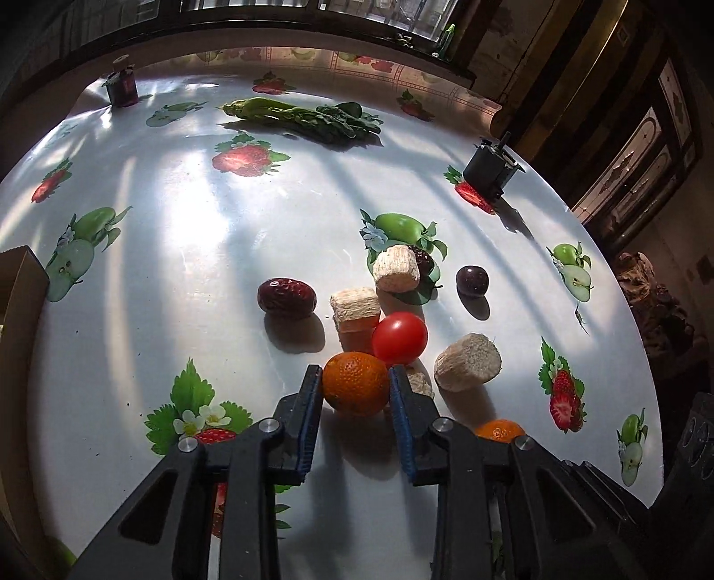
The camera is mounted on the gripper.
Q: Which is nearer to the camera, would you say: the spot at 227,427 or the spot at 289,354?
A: spot at 227,427
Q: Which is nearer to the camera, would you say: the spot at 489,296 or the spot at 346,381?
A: spot at 346,381
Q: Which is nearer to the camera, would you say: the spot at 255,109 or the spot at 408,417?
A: spot at 408,417
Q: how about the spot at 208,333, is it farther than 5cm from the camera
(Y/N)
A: Y
